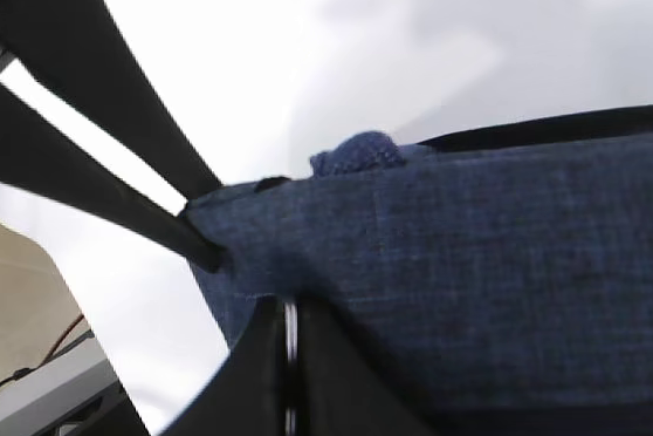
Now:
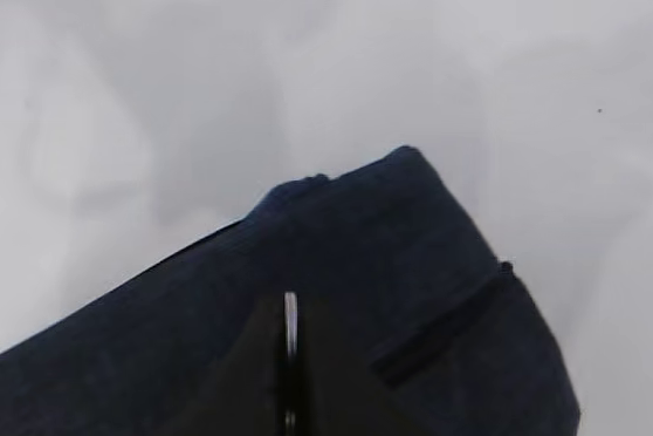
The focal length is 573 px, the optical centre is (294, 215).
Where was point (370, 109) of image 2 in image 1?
out of view
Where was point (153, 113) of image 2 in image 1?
out of view
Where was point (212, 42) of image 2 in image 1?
out of view
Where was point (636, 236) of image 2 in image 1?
out of view
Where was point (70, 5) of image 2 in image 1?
out of view
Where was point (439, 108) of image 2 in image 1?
out of view
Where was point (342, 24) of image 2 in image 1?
out of view
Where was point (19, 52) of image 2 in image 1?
out of view
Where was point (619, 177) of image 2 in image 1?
out of view
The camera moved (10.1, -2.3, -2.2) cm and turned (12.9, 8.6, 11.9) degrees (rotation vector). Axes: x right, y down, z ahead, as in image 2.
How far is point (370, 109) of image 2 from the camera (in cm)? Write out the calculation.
Match in image 1: out of view, so can't triangulate
Depth by eye ≈ 37.9 cm
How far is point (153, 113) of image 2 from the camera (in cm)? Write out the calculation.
Match in image 1: out of view, so can't triangulate
Depth by eye ≈ 40.8 cm
